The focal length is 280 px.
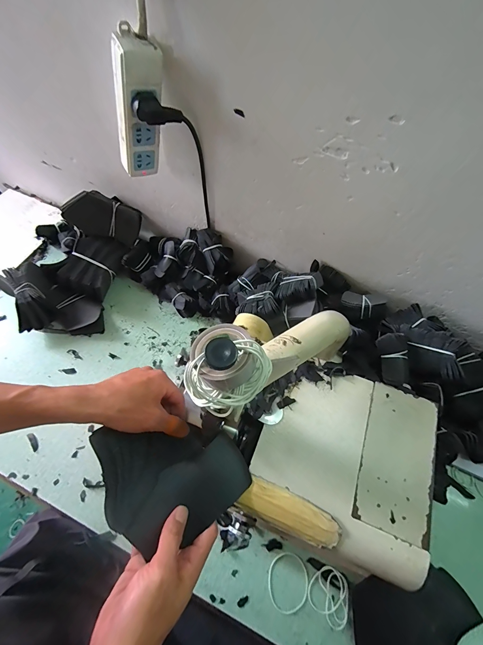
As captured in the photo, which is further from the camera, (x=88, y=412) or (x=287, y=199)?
(x=287, y=199)

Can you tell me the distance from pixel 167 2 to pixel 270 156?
0.188 metres

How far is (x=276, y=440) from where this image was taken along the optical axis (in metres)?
0.369

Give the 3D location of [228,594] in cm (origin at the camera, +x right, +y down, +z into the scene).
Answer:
(-1.8, 38.9, 39.8)

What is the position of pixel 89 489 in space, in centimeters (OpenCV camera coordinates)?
(-24.6, 27.1, 45.1)

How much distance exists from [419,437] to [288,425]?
174 mm

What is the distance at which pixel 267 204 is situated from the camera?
18.35 inches

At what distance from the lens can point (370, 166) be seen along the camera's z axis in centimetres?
35.1

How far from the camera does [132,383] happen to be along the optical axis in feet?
1.033

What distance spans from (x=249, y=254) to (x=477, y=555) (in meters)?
0.630

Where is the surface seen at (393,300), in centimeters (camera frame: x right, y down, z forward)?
(28.4, -4.1, 51.9)

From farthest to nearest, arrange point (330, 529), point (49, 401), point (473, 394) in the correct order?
point (473, 394), point (330, 529), point (49, 401)

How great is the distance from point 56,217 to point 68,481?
0.632 metres

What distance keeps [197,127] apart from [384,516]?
22.09 inches

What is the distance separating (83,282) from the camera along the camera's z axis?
1.818 ft

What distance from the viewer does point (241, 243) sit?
0.582 m

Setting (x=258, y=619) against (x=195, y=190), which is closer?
(x=258, y=619)

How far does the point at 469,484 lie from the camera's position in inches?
18.45

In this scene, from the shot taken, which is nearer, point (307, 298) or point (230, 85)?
point (230, 85)

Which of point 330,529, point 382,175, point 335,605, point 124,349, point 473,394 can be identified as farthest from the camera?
point 124,349

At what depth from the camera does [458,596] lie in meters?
0.397

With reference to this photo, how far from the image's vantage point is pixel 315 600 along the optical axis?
1.302 ft

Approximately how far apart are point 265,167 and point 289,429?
0.378 metres
